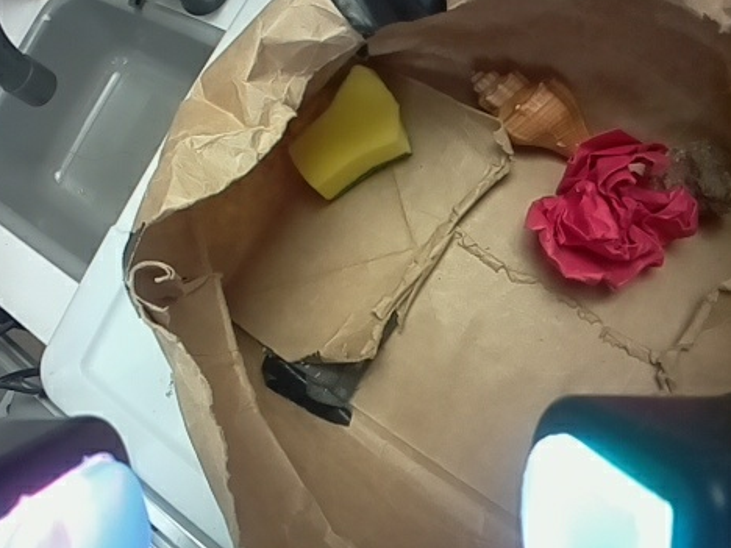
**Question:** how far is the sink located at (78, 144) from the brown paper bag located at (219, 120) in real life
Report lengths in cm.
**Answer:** Just about 30.3 cm.

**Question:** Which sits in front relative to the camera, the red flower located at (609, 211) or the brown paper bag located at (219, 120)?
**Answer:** The brown paper bag is closest.

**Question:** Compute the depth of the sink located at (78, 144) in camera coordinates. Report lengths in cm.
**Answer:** About 39.9 cm.

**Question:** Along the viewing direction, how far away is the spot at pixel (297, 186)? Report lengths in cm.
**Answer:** Roughly 26.0 cm.

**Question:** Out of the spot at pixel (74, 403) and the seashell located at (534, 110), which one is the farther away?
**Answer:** The spot at pixel (74, 403) is further.

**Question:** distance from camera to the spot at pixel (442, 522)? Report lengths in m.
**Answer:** About 0.221 m.

